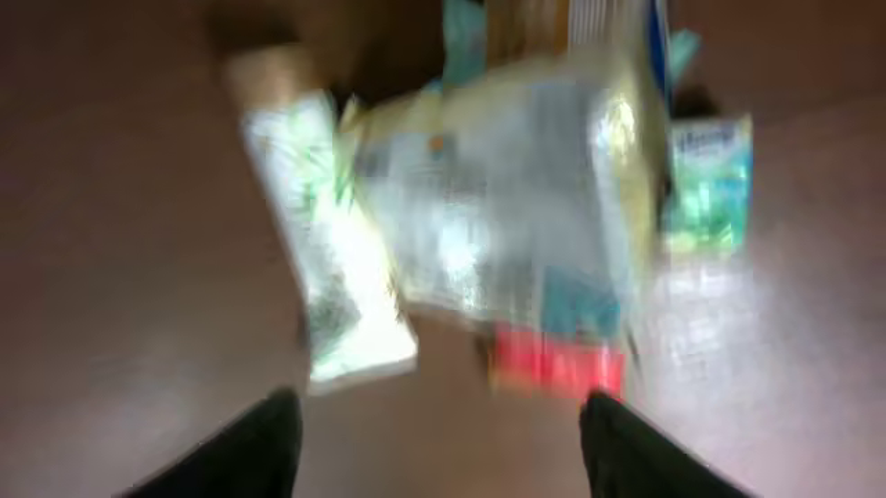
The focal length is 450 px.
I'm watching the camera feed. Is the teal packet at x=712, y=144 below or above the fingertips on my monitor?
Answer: In the picture, the teal packet at x=712, y=144 is above the fingertips.
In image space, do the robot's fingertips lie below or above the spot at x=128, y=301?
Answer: In the shot, the robot's fingertips are below the spot at x=128, y=301.
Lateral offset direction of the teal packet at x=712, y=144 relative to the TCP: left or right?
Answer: Hmm, right.
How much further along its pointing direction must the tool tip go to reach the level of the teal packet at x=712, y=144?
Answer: Roughly 19.6 centimeters ahead of the tips.
